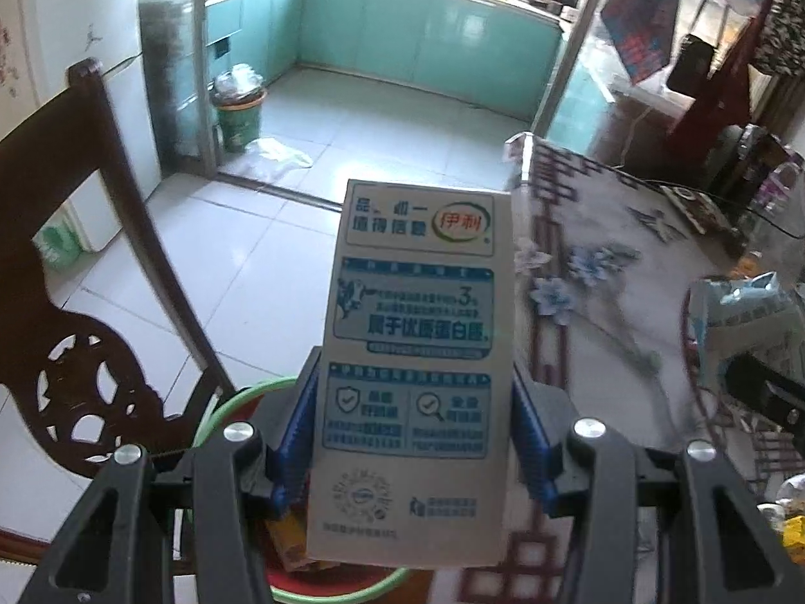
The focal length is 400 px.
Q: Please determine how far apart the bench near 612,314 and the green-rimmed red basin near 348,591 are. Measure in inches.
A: Roughly 16.2 inches
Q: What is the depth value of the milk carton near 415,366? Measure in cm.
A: Roughly 9.7 centimeters
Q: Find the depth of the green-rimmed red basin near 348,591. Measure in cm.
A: Roughly 25.7 centimeters
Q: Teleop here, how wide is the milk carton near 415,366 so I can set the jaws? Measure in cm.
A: Roughly 4.9 centimeters
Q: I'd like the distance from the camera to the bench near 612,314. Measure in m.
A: Roughly 0.427 meters
